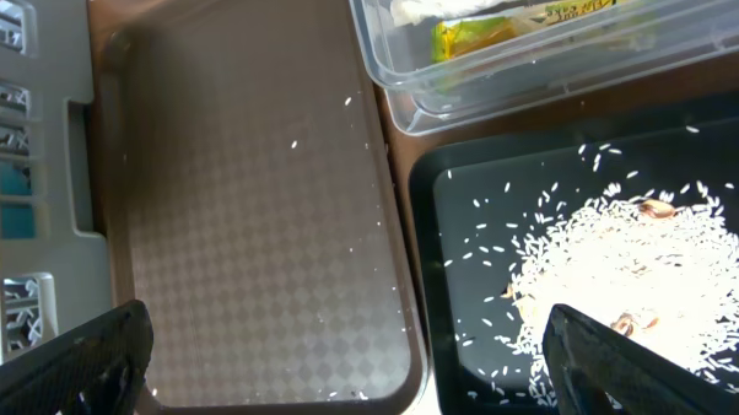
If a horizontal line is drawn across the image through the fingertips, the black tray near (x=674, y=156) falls above it.
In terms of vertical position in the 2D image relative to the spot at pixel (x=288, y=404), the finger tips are further up.
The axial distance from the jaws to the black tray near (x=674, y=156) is 0.16 m.
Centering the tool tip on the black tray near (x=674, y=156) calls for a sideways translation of 0.20 m right.
